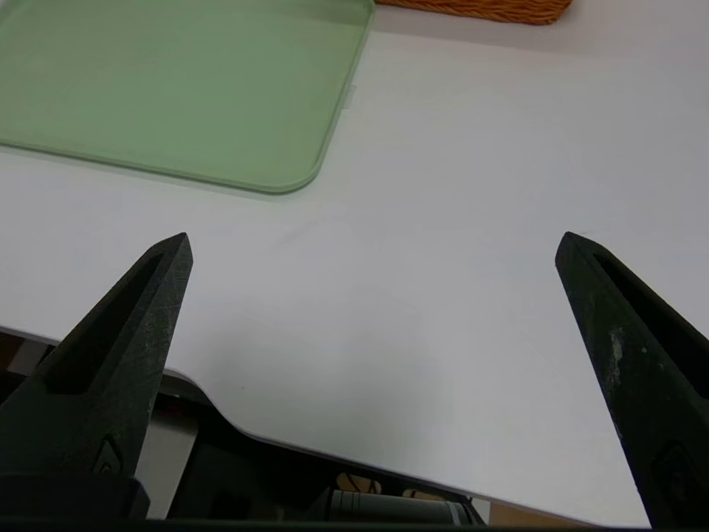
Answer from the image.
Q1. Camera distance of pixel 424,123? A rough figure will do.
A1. 40 cm.

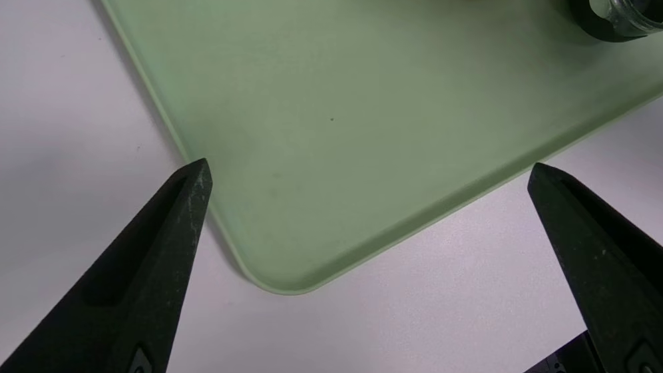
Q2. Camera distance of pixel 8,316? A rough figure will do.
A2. 23 cm.

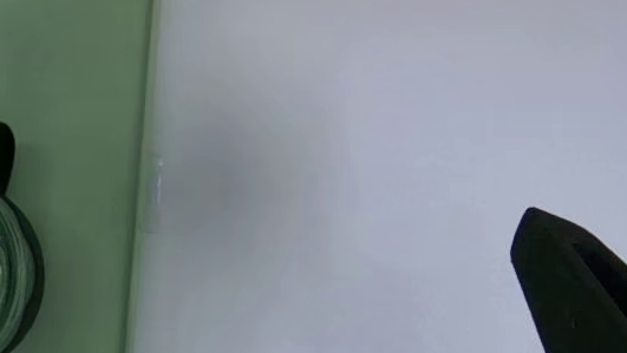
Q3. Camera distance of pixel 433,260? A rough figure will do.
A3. 30 cm.

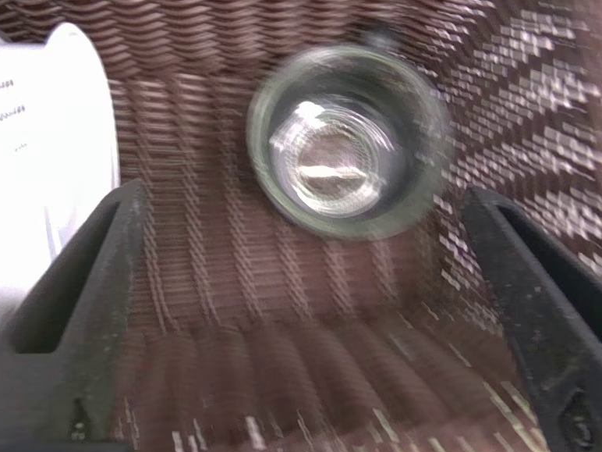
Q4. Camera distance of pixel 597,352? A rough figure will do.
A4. 8 cm.

